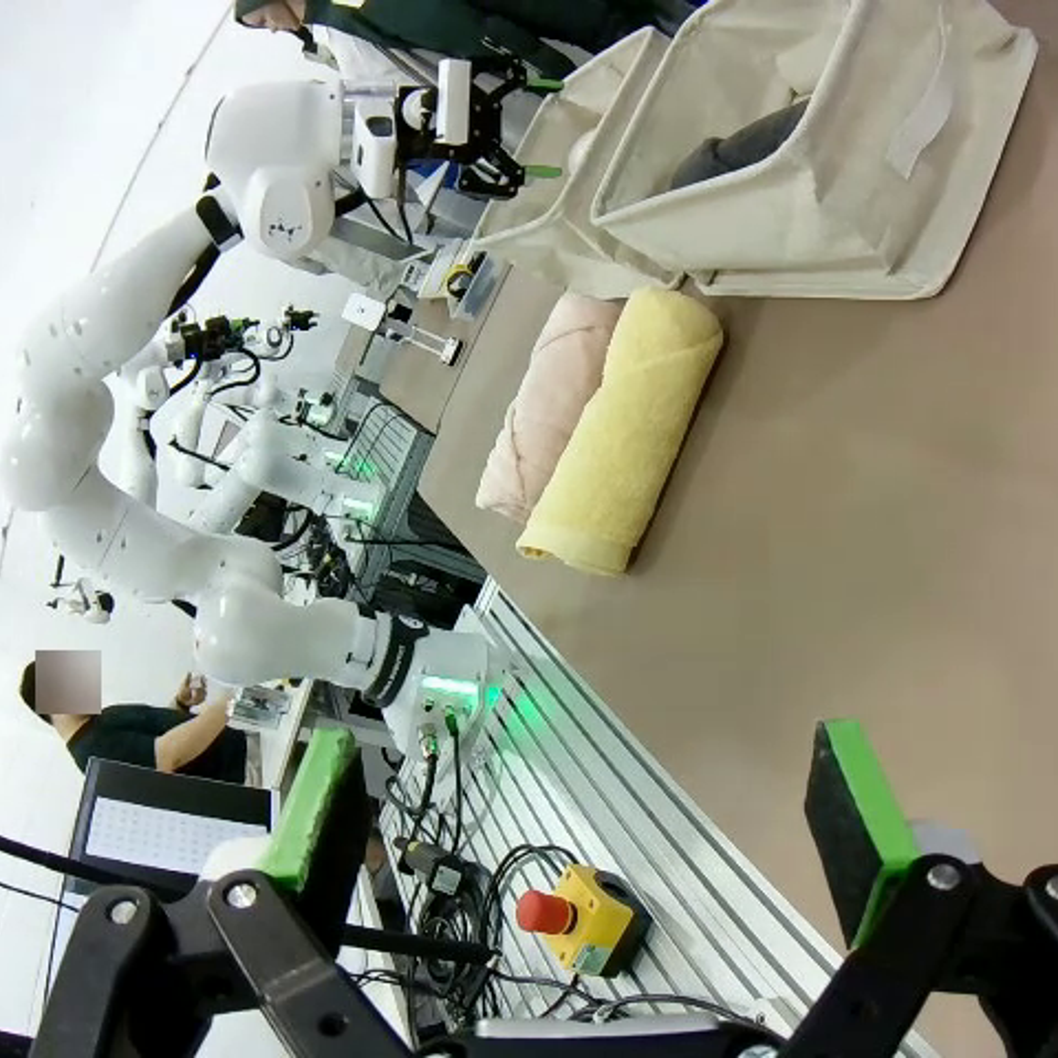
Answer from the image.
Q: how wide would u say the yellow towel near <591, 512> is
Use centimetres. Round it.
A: That'd be about 7 cm.
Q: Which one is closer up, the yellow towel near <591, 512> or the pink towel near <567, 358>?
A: Going with the yellow towel.
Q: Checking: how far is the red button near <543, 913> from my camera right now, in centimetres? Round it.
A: That's 63 cm.
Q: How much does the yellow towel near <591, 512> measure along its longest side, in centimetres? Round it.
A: around 21 cm
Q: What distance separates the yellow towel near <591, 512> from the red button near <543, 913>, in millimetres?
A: About 346 mm apart.
